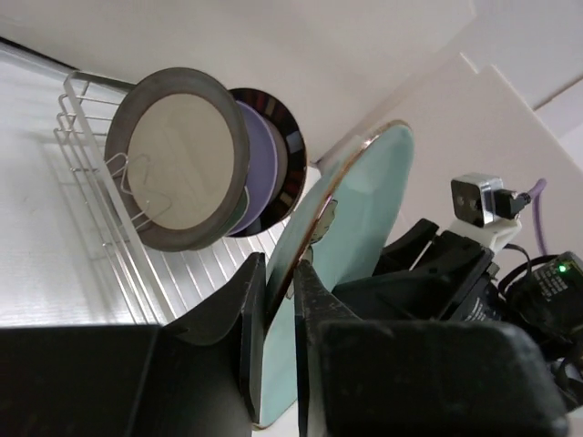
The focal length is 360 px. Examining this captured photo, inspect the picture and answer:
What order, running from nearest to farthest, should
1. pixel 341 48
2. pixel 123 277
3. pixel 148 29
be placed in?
pixel 123 277 → pixel 148 29 → pixel 341 48

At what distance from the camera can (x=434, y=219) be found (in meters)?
0.90

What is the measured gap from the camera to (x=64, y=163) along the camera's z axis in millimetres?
458

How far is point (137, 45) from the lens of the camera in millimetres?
570

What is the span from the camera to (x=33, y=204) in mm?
402

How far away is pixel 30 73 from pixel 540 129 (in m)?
0.94

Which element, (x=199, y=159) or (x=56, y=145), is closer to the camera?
(x=199, y=159)

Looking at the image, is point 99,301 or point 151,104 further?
point 151,104

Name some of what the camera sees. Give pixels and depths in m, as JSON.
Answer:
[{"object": "dark-rimmed plate", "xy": [290, 146], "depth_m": 0.499}, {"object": "silver plate", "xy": [178, 168], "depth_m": 0.431}, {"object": "lavender plate", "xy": [264, 155], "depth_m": 0.478}]

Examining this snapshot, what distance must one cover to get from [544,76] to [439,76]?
0.39 metres

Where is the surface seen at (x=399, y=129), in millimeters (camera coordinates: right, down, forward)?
(53, -48, 180)

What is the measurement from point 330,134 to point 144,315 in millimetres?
742

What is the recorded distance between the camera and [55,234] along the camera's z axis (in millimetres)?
403

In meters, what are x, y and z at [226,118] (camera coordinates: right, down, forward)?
(-0.076, -0.118, 0.400)

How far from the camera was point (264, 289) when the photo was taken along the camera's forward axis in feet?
0.44

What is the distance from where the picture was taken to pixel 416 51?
0.84 meters

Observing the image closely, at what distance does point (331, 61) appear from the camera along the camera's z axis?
762 millimetres

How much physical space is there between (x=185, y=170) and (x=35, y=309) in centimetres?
21.1
